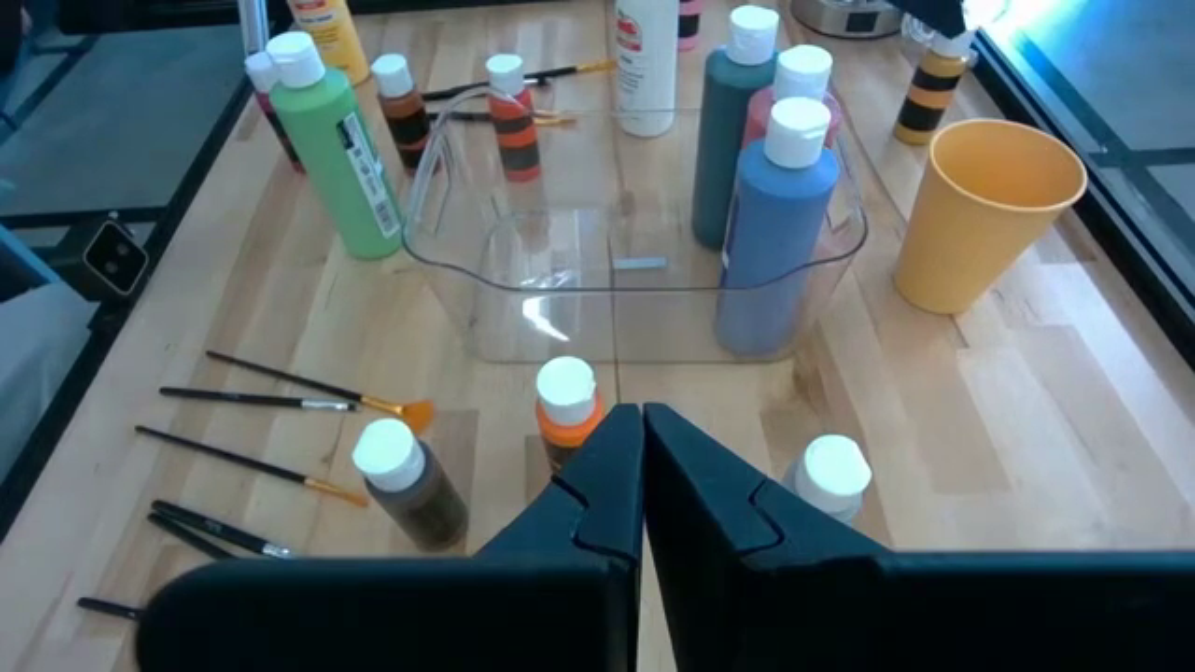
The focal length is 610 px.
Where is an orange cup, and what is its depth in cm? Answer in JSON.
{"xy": [1005, 176], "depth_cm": 37.2}
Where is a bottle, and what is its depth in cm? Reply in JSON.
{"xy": [312, 99], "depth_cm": 36.6}
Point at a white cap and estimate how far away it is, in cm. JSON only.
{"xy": [387, 454], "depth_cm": 26.2}
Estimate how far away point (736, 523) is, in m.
0.065
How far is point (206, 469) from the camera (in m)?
0.371
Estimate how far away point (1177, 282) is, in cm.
39.4
